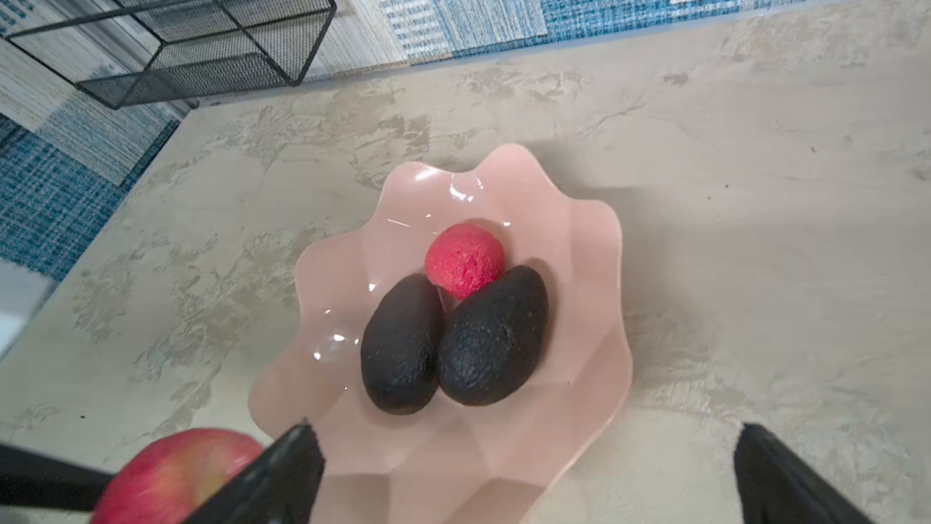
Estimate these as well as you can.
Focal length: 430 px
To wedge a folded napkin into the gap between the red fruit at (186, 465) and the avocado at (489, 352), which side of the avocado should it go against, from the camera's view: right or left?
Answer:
left
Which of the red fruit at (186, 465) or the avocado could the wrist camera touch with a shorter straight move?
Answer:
the red fruit
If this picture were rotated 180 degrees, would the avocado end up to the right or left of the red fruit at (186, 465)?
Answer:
left
